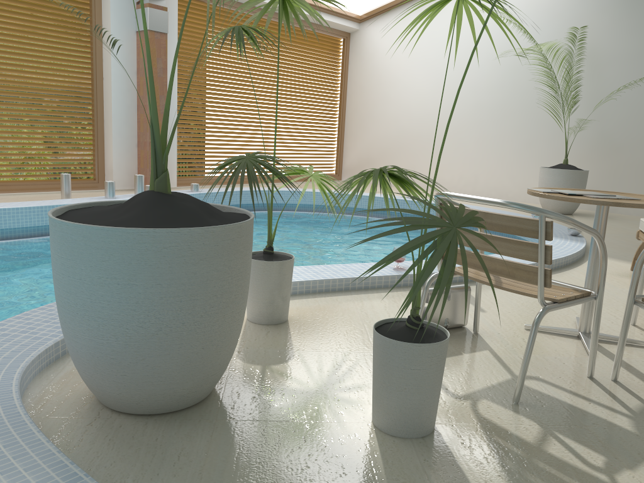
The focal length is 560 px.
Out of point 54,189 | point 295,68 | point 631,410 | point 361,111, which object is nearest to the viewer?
point 631,410

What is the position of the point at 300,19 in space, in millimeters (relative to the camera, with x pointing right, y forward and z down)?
(-118, 3027, -1203)

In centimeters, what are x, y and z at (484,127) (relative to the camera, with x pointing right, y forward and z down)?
(284, 973, -198)

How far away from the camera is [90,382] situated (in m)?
1.77

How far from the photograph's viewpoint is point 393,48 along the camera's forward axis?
10.8 m

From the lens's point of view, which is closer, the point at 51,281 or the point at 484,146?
the point at 51,281

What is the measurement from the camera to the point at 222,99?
31.4ft

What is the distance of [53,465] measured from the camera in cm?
140

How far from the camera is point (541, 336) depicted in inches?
110

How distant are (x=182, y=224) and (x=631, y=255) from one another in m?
4.76

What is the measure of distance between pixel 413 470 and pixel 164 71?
24.0 ft

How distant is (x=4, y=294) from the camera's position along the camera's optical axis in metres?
3.82

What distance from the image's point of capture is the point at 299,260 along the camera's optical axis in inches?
210

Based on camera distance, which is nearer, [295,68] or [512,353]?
[512,353]

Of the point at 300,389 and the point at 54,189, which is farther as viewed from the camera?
the point at 54,189

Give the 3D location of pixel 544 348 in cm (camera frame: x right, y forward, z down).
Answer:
(105, 263, 51)

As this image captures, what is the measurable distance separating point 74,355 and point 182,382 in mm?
349

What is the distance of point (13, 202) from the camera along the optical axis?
5708mm

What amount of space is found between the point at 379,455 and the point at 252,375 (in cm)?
67

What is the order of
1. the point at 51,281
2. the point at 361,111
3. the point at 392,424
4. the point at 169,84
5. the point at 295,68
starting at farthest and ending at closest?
the point at 361,111 > the point at 295,68 > the point at 51,281 > the point at 169,84 > the point at 392,424

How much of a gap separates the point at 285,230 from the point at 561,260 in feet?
11.3

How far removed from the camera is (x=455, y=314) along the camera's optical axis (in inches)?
111

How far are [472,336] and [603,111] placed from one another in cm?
716
